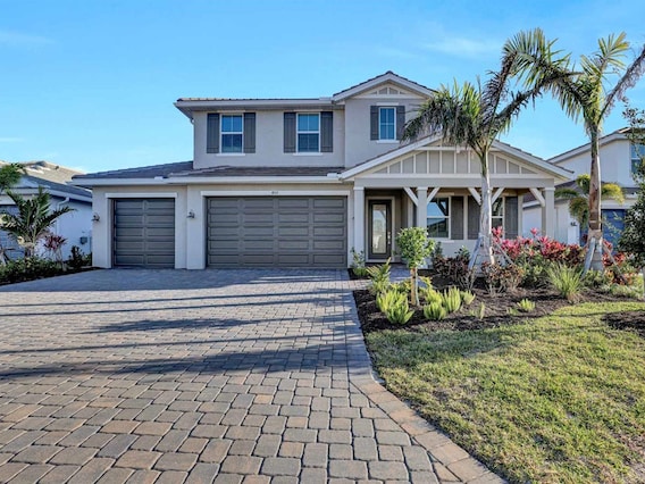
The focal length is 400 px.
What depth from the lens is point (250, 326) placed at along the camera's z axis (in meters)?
6.14

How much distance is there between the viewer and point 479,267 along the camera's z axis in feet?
32.7

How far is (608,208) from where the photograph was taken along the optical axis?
623 inches

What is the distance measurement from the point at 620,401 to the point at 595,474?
122cm

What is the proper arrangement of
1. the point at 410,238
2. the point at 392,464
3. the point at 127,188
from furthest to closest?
the point at 127,188 → the point at 410,238 → the point at 392,464

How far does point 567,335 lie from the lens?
16.6ft

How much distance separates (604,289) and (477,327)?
4.45 m

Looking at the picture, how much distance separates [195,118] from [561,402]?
1555cm

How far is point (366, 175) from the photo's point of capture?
499 inches

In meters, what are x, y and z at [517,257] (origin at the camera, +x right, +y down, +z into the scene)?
(4.84, 0.38, 9.79)

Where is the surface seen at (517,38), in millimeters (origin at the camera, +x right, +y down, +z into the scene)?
(4399, -4600, 8892)

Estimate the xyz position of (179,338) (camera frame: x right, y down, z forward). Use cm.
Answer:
(-195, 132, 556)

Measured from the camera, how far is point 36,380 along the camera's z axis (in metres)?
4.05

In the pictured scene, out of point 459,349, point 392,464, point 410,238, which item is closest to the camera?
point 392,464

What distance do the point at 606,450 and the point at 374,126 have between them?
45.1 feet

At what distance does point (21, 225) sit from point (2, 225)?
49 cm

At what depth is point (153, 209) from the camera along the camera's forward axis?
14720 mm

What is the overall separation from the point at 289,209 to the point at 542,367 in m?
11.0

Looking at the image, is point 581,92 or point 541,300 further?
point 581,92

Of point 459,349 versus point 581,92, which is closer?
point 459,349

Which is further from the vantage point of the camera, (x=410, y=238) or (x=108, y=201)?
(x=108, y=201)

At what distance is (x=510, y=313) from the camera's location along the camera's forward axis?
6321 millimetres

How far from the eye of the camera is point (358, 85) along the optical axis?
14.7 meters
